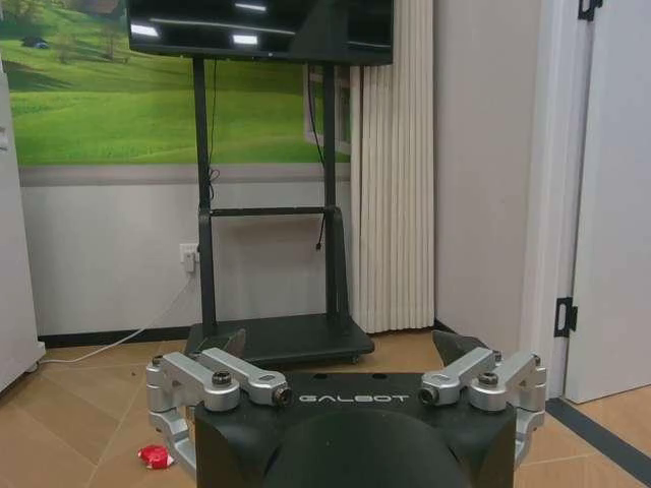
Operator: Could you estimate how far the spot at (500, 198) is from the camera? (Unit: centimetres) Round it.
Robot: It's 135 cm away.
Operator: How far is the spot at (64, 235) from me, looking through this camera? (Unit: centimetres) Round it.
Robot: Looks like 164 cm.
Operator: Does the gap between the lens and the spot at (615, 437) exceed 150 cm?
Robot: nope
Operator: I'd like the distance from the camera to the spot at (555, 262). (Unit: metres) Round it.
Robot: 1.19 m, roughly.
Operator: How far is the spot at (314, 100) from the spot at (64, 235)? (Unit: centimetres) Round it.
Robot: I'd say 120 cm.
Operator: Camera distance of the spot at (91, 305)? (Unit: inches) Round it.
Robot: Approximately 67 in.
